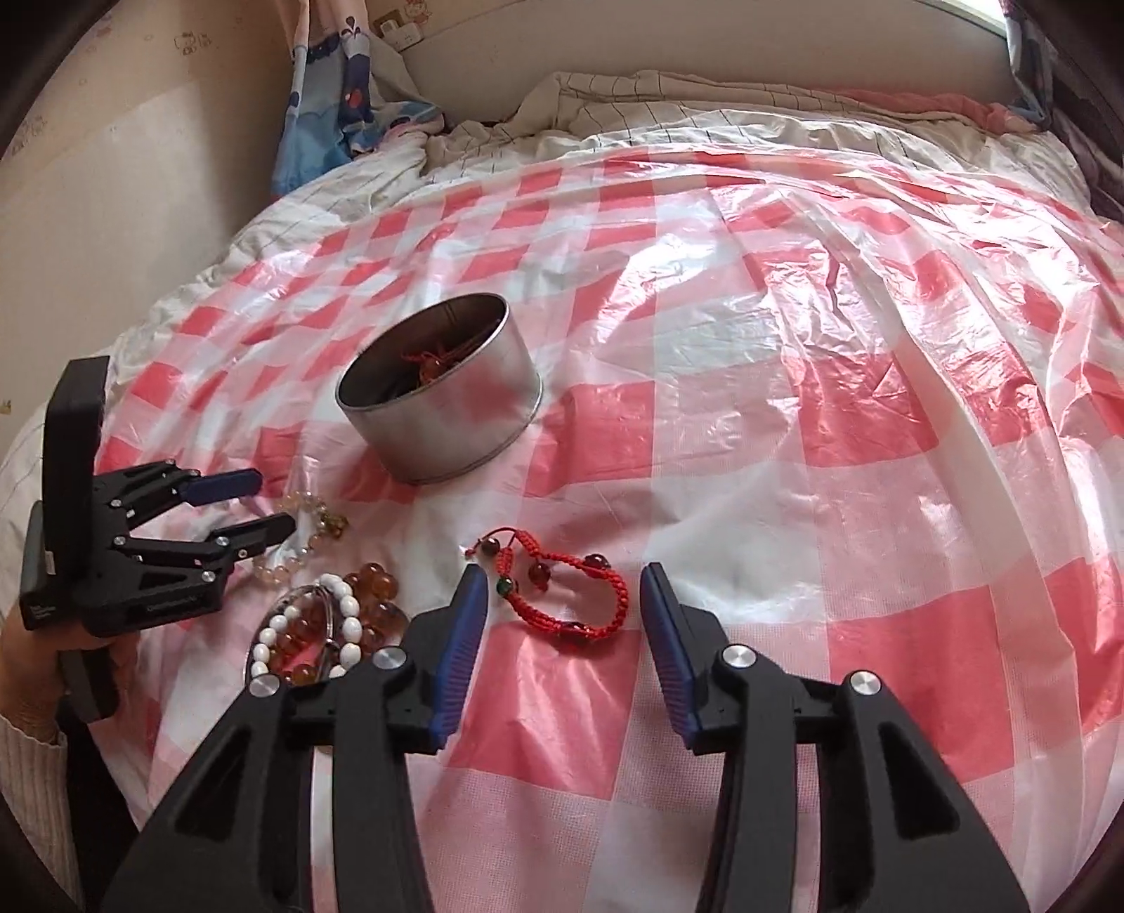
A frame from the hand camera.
Query: Teleop here, how wide is the round metal tin so I can set the jaws? Answer in a sentence.
Result: I'd estimate 0.088 m.
